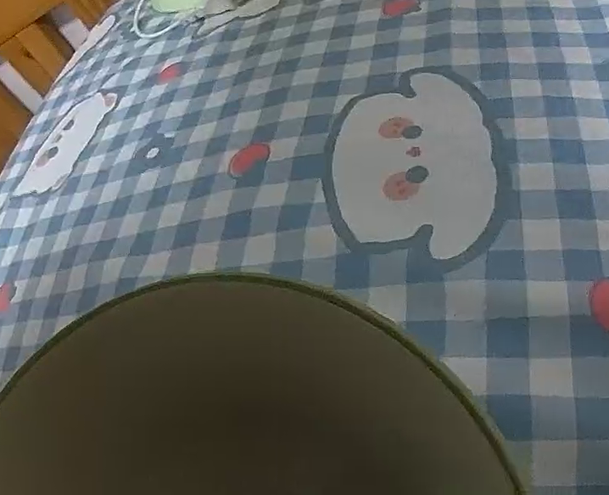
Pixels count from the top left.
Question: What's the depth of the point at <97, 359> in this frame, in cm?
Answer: Approx. 10.7 cm

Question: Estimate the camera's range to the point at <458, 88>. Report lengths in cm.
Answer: Approx. 24.5 cm

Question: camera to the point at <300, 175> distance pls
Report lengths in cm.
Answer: Approx. 24.6 cm

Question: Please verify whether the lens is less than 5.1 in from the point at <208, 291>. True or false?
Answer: True

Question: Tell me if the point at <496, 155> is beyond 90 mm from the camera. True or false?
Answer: True

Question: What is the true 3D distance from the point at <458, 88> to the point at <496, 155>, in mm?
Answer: Approx. 52 mm

